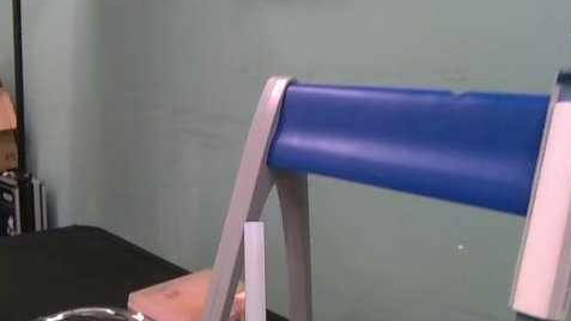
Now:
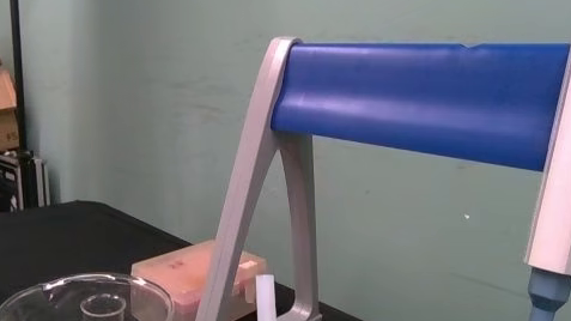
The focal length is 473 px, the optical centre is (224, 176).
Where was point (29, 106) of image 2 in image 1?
[28, 127]
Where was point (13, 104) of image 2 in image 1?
[13, 126]
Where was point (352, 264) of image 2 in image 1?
[347, 292]
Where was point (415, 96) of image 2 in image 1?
[406, 139]
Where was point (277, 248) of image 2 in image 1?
[273, 274]
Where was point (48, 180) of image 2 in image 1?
[45, 201]
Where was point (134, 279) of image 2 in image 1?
[132, 314]
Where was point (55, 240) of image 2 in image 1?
[53, 265]
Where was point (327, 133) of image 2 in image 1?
[322, 172]
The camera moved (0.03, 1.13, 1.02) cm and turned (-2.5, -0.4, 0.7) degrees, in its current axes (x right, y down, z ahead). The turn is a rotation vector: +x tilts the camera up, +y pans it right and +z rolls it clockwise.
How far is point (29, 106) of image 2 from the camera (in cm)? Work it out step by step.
Match in image 1: (28, 127)
Lens distortion: small
Without the rotation = (28, 127) rotated by (2.5, 0.4, -0.7) degrees = (30, 109)
Parallax in y = 109 − 106 = 3 px, too small to triangulate
Depth by eye ≈ 183.6 cm
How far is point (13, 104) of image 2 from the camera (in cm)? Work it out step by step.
Match in image 1: (13, 126)
Lens distortion: small
Without the rotation = (13, 126) rotated by (2.5, 0.4, -0.7) degrees = (15, 108)
Parallax in y = 108 − 104 = 4 px, too small to triangulate
Depth by eye ≈ 173.2 cm
